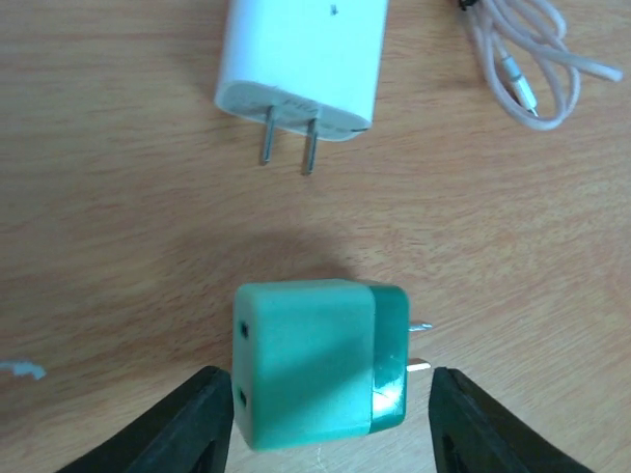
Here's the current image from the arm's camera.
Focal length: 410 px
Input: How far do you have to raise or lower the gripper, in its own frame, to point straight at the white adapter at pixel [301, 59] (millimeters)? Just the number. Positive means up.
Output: 70
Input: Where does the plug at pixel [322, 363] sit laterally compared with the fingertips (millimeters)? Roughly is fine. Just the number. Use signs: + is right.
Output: -2
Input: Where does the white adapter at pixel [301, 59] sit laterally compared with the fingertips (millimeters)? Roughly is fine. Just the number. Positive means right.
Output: -8
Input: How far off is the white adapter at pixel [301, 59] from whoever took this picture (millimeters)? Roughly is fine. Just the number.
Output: 101
